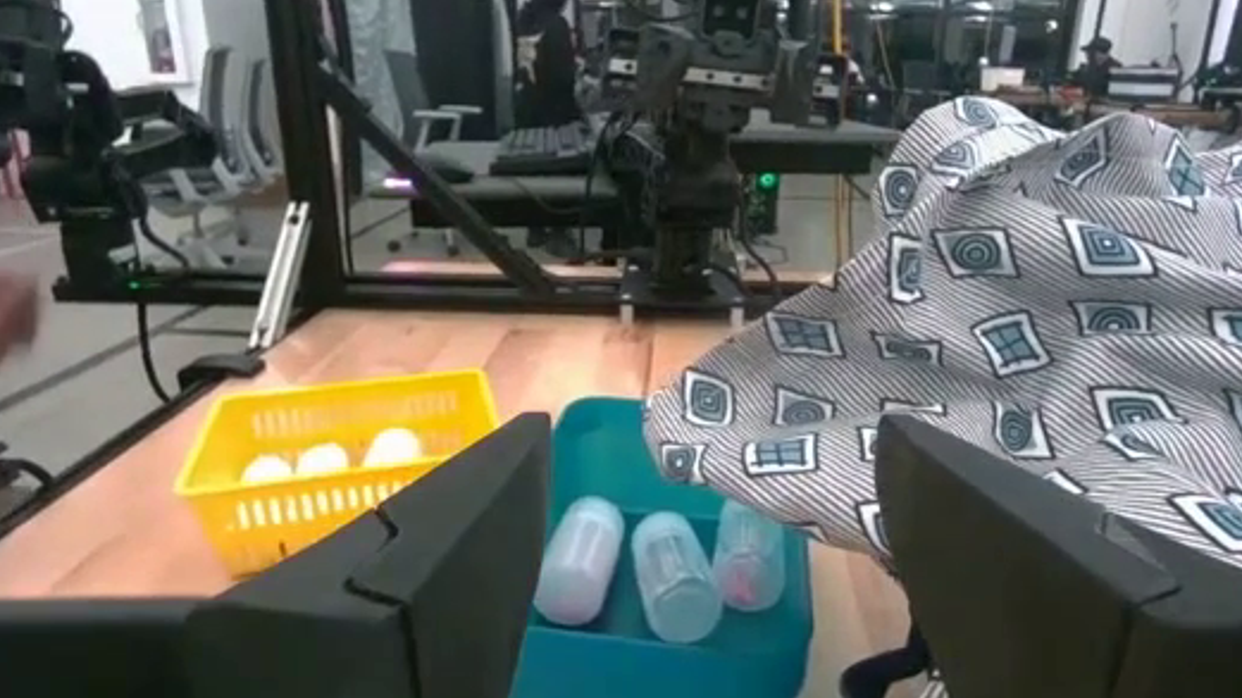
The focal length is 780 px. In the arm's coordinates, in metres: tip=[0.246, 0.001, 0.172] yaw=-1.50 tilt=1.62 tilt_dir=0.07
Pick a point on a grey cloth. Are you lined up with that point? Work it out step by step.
Grey cloth: pixel (1123, 303)
Going straight down, the gripper lands: below the image
Error right in the image ~ 0.112 m
Error up in the image ~ 0.094 m
Image right, in the arm's axes = (cos(yaw), sin(yaw)) = (cos(-1.50), sin(-1.50)) = (0.071, -0.997)
Image up, in the arm's axes = (-sin(yaw), cos(yaw)) = (0.997, 0.071)
Move = error right * image right + error up * image up = 0.112 * (0.071, -0.997) + 0.094 * (0.997, 0.071) = (0.102, -0.105) m
Goal = tip + move = (0.246, 0.001) + (0.102, -0.105) = (0.348, -0.104) m
Distance to move = sqrt(0.102**2 + (-0.105)**2) = 0.146 m
Lined up (within 0.02 m)? 0.146 >= 0.02, so no
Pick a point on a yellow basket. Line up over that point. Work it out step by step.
Yellow basket: pixel (270, 518)
Going straight down, the gripper lands: below the image
Error right in the image ~ -0.191 m
Error up in the image ~ 0.226 m
Image right, in the arm's axes = (cos(yaw), sin(yaw)) = (cos(-1.50), sin(-1.50)) = (0.071, -0.997)
Image up, in the arm's axes = (-sin(yaw), cos(yaw)) = (0.997, 0.071)
Move = error right * image right + error up * image up = -0.191 * (0.071, -0.997) + 0.226 * (0.997, 0.071) = (0.212, 0.206) m
Goal = tip + move = (0.246, 0.001) + (0.212, 0.206) = (0.458, 0.207) m
Distance to move = sqrt(0.212**2 + 0.206**2) = 0.296 m
Lined up before the move (within 0.02 m)? 0.296 >= 0.02, so no
